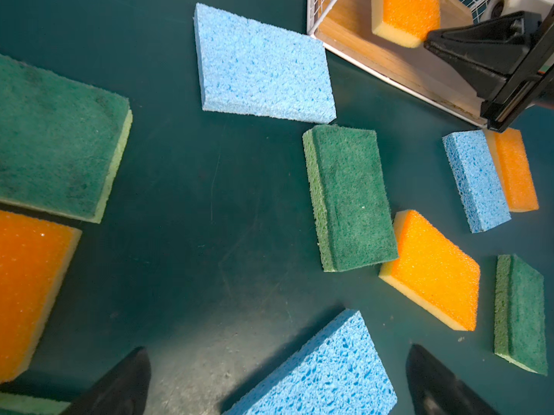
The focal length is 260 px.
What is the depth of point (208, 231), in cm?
17.7
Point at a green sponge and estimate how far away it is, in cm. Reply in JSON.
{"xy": [355, 231], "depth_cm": 20.7}
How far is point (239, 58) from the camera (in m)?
0.198
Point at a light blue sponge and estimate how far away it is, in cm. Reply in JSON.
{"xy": [467, 149], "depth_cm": 31.6}
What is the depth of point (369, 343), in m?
0.199
